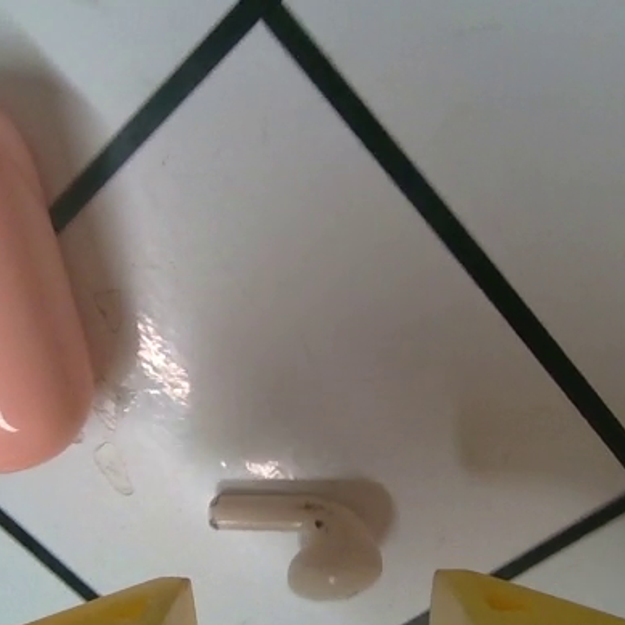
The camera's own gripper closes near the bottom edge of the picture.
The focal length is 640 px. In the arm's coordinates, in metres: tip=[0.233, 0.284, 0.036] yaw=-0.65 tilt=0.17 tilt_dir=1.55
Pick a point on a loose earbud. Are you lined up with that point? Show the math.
Loose earbud: at (314, 532)
Spot straight below the gripper: (319, 539)
Error right in the image ≈ -0.001 m
Error up in the image ≈ 0.000 m
Image right, in the arm's axes = (cos(yaw), sin(yaw)) = (cos(-0.65), sin(-0.65)) = (0.796, -0.605)
Image up, in the arm's axes = (-sin(yaw), cos(yaw)) = (0.605, 0.796)
Move = error right · image right + error up · image up = -0.001 · (0.796, -0.605) + 0.000 · (0.605, 0.796) = (-0.001, 0.001) m
Target = tip + move = (0.233, 0.284) + (-0.001, 0.001) = (0.232, 0.285) m
Length of the move = √((-0.001)² + 0.001²) = 0.001 m
Lined up (within 0.02 m)? 0.001 < 0.02, so yes
